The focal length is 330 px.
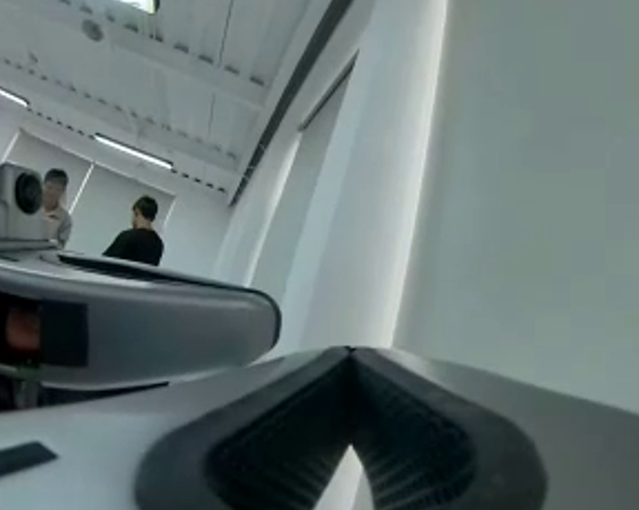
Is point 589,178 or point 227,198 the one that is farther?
point 227,198

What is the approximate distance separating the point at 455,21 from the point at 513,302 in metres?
0.757

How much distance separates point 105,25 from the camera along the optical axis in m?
2.092

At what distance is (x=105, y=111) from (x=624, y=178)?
4.721 meters

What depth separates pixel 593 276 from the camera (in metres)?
0.292

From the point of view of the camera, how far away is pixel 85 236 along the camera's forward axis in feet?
16.444

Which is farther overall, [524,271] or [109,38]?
[109,38]

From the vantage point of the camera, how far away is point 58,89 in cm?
336.0

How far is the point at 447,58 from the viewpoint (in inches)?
27.86

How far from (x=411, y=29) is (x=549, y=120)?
0.554 m

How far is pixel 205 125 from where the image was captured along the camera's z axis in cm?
341.7

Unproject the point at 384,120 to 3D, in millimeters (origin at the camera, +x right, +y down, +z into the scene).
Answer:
(141, -291, 681)

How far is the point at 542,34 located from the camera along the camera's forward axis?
407 millimetres

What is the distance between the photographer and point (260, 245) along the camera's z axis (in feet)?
7.364

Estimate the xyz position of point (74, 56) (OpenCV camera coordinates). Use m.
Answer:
(-2.593, -1.868, 2.691)

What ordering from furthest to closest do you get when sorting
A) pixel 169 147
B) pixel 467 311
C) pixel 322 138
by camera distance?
pixel 169 147
pixel 322 138
pixel 467 311

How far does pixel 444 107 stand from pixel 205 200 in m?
5.157

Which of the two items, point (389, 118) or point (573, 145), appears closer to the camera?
point (573, 145)

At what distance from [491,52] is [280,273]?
49.83 inches

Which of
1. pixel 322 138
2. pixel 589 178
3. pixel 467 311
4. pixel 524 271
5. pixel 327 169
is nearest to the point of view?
pixel 589 178

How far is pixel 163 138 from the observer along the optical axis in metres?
3.783

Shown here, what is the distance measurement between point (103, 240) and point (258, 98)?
4105 millimetres

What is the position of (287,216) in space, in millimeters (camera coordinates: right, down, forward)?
(-179, -210, 1855)
